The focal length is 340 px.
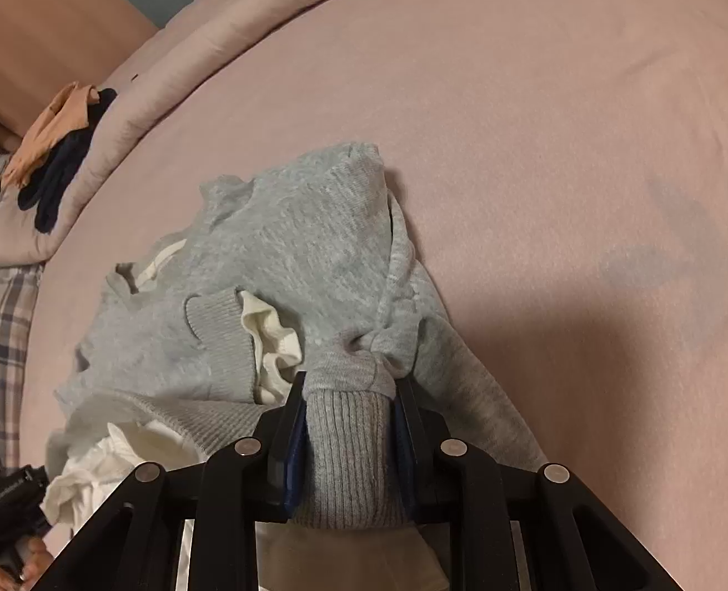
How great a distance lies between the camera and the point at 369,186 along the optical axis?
14.9 cm

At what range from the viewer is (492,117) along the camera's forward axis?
15.6cm

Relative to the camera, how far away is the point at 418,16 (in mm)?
230

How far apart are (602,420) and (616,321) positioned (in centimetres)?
3.6

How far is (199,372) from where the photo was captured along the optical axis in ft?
0.562

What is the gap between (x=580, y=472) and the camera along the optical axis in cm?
8.9

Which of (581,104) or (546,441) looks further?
(581,104)

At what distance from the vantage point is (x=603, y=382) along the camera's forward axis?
0.316 ft

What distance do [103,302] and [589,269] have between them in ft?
1.282

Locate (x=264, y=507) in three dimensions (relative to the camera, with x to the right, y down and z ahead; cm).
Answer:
(-2.2, 4.7, 6.4)

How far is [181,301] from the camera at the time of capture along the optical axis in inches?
6.66

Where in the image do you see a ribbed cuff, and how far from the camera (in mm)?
(219, 327), 157 mm

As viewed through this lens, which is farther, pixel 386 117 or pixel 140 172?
pixel 140 172

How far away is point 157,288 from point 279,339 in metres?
0.146

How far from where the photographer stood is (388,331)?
13.5cm

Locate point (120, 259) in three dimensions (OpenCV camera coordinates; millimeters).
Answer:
(-275, -41, 315)

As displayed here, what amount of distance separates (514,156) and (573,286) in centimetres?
7.0

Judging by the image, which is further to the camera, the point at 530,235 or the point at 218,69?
the point at 218,69
